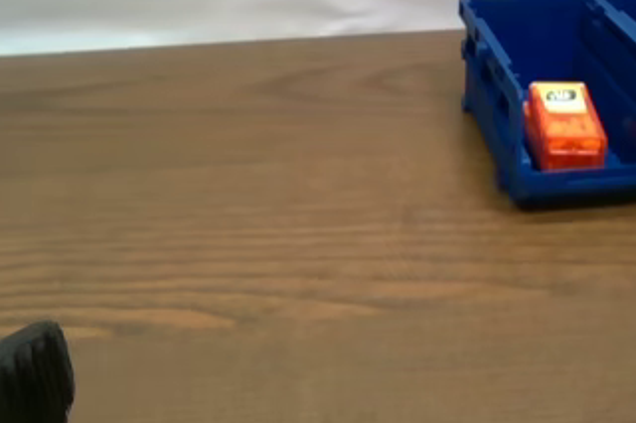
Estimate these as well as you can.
end effector to the orange candy axial	290 millimetres
the orange candy lateral position vs fingertips	99 millimetres right
